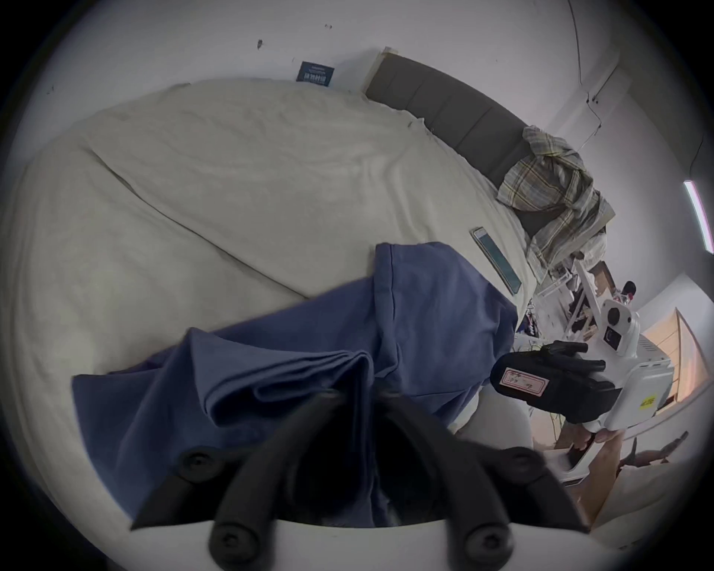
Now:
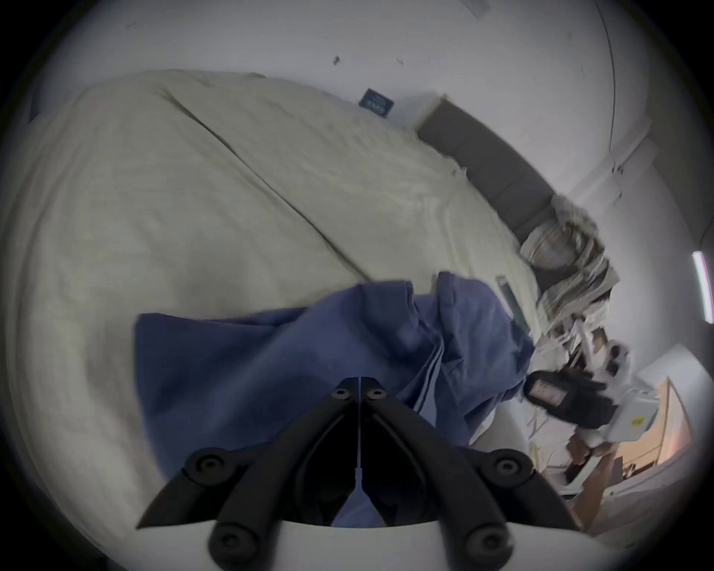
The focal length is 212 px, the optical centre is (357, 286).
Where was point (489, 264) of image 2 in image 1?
[460, 218]
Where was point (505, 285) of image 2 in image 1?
[485, 237]
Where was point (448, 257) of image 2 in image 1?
[398, 222]
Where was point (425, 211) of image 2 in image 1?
[365, 174]
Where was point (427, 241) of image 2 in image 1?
[365, 209]
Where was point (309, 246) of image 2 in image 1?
[202, 264]
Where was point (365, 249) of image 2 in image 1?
[271, 244]
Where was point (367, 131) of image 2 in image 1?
[298, 105]
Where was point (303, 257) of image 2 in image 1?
[196, 278]
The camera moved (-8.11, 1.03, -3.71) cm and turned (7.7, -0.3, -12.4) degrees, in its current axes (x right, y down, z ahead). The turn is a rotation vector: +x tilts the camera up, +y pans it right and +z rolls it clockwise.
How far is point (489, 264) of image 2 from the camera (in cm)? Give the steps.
Same point in image 1: (460, 218)
Lens distortion: too large to triangulate
Depth by eye: about 44.0 cm
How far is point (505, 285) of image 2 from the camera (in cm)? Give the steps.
Same point in image 1: (485, 237)
Lens distortion: too large to triangulate
Depth by eye: about 44.5 cm
